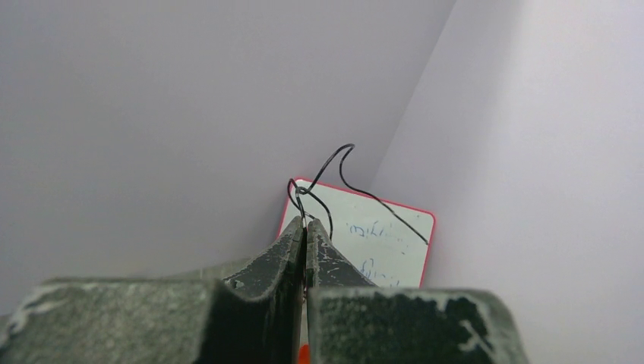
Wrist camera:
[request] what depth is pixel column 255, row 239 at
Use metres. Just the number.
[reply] 0.926
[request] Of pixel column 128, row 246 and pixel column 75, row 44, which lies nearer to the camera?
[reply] pixel column 75, row 44
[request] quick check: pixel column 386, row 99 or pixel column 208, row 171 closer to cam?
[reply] pixel column 208, row 171
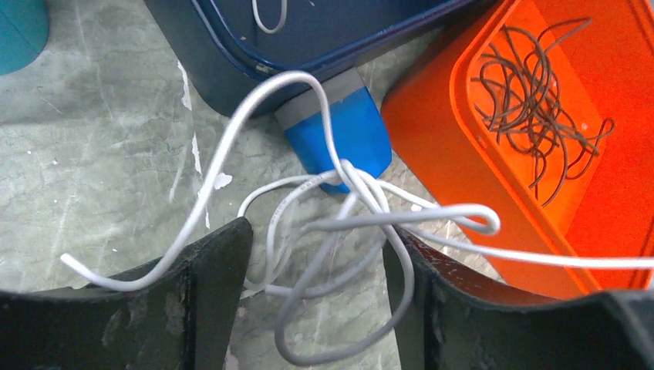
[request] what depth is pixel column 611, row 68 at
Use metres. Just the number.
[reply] 0.256
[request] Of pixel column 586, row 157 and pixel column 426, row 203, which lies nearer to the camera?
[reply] pixel column 426, row 203
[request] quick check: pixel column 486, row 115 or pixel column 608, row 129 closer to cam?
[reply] pixel column 486, row 115
